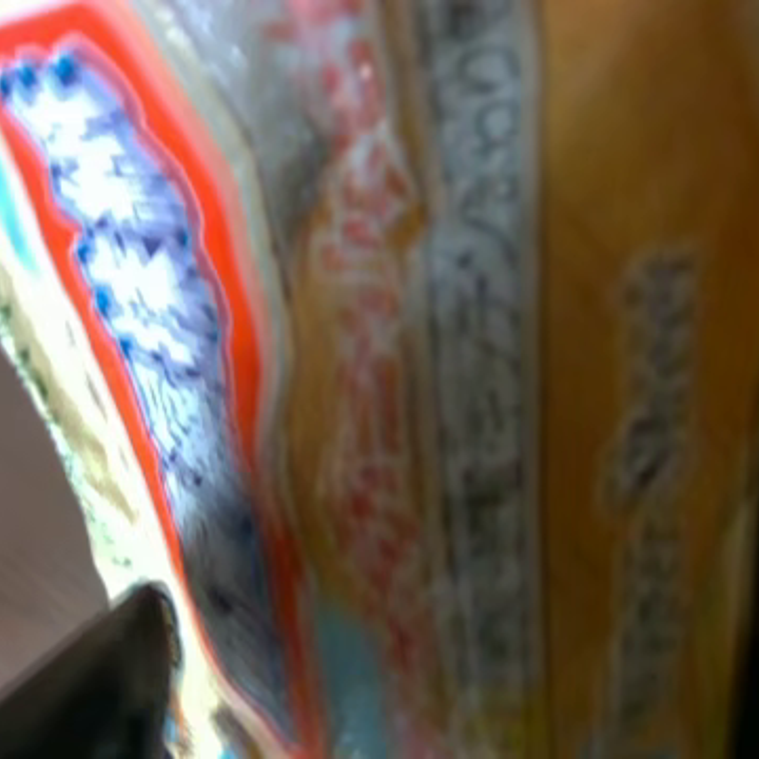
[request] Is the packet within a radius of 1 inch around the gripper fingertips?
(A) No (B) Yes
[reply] A
